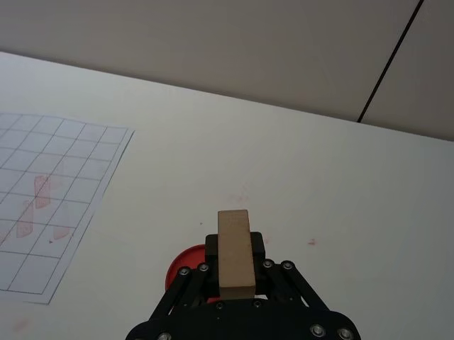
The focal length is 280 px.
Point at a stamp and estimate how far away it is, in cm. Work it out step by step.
Pixel: (235, 230)
Edges: (218, 255), (252, 253)
Span in the image = √((252 - 218)² + (255 - 253)²) = 34 px
Real span ≈ 1.8 cm
Distance from the camera = focal length × real span / span in the image = 280 × 1.8 / 34 = 14.8 cm
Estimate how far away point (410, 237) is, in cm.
27.7
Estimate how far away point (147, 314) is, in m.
0.208
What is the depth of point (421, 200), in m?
0.313
